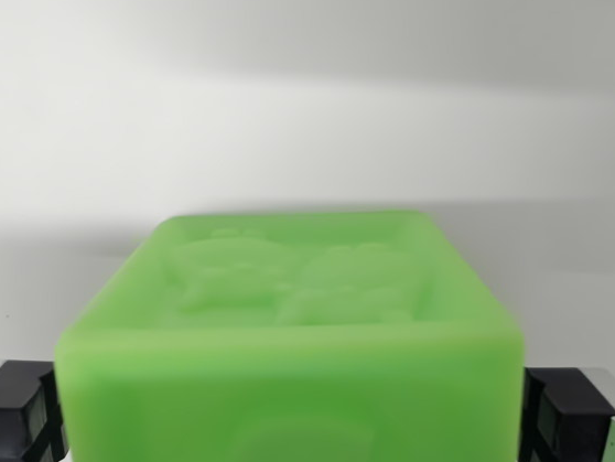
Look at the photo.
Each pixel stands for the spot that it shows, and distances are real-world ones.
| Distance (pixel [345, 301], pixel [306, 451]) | 0.8 inches. |
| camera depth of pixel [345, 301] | 3.2 inches. |
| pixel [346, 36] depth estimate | 4.1 inches. |
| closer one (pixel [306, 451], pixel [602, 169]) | Pixel [306, 451]. |
